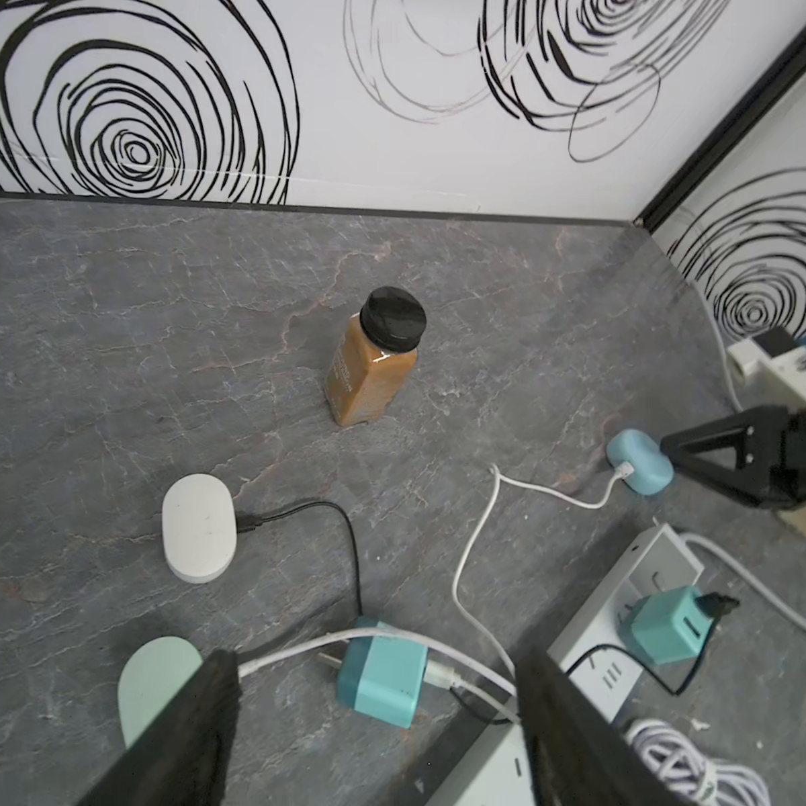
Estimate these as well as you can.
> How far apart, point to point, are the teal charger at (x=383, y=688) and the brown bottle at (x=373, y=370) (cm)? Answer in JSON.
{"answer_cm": 17.6}
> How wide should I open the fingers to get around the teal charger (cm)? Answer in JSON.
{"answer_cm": 4.7}
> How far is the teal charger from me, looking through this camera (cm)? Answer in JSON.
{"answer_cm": 24.9}
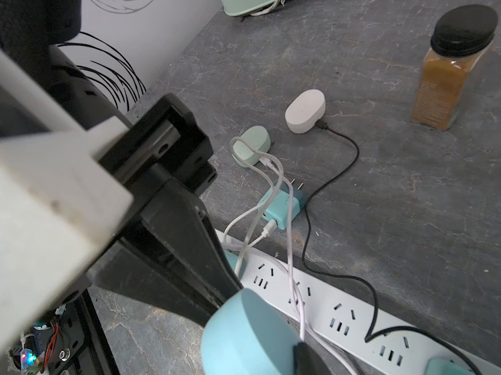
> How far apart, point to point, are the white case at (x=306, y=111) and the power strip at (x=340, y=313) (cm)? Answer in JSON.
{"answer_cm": 26.4}
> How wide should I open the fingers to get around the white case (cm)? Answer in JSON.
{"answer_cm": 4.9}
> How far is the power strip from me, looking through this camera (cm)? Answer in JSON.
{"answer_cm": 26.6}
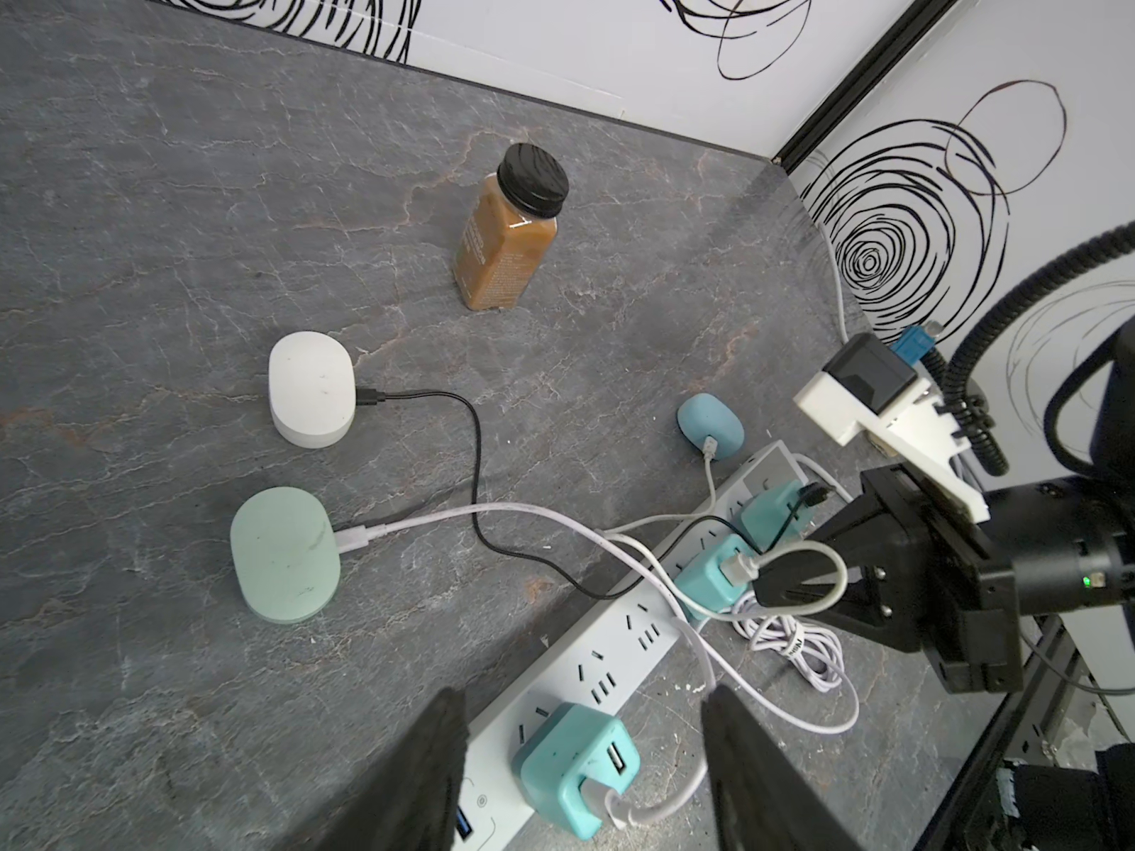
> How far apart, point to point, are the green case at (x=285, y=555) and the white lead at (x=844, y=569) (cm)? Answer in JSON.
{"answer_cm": 27.4}
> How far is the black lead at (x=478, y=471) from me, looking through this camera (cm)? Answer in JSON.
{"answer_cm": 30.8}
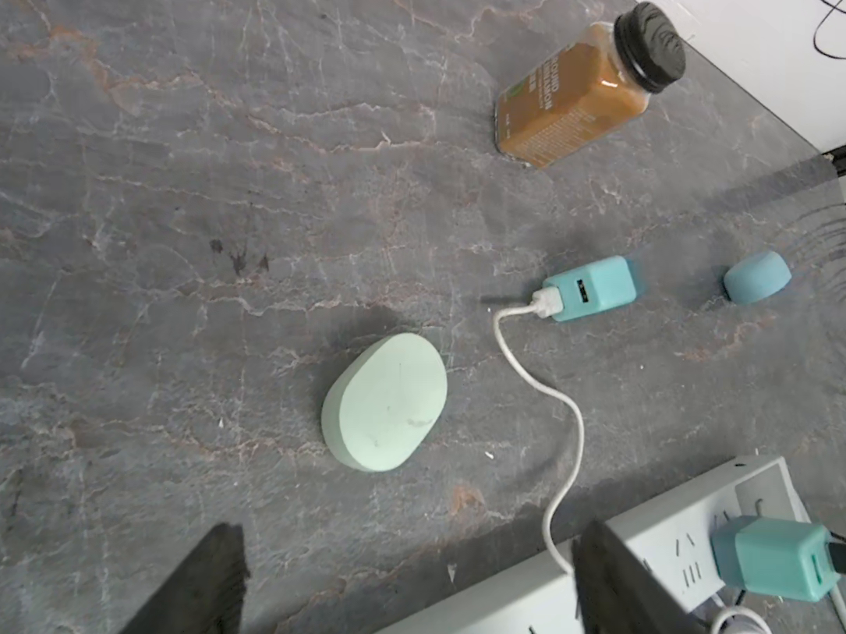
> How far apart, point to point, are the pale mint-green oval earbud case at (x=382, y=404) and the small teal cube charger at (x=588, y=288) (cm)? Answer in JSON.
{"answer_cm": 14.4}
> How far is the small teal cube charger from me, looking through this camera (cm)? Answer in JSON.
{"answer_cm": 29.5}
